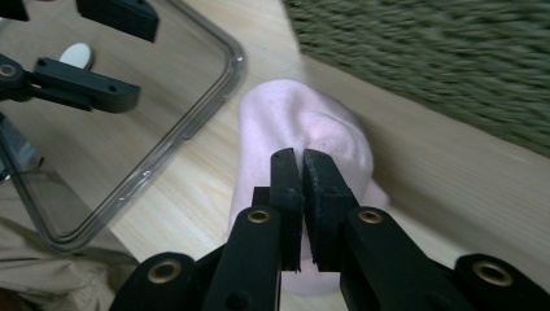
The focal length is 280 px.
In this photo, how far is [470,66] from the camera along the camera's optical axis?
0.114m

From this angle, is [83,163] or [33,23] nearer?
[83,163]

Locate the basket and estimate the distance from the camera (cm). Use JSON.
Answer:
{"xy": [441, 58], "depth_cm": 12.0}

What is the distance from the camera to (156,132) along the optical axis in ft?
0.687

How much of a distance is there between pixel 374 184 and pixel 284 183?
8.1 centimetres

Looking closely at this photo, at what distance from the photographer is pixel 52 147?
23.5 centimetres

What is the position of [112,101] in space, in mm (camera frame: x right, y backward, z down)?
(-73, -127, -25)

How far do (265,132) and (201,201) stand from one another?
3.19 inches

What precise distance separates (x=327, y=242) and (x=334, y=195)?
0.045 feet

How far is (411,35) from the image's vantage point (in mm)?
118

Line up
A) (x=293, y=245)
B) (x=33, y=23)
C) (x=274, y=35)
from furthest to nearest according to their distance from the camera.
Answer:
(x=33, y=23) > (x=274, y=35) > (x=293, y=245)

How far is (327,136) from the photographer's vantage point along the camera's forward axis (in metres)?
0.123

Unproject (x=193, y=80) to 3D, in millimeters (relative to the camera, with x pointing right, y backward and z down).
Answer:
(-61, -214, -57)

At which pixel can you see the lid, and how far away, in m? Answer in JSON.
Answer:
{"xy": [129, 122], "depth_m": 0.220}

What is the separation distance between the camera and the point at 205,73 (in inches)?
8.39

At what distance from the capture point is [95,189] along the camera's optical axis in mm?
209

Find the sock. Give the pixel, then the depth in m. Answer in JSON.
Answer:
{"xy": [298, 130], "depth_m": 0.126}

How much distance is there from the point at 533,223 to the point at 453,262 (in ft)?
0.134

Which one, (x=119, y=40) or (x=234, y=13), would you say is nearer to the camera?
(x=234, y=13)

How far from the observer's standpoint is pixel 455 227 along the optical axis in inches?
5.56
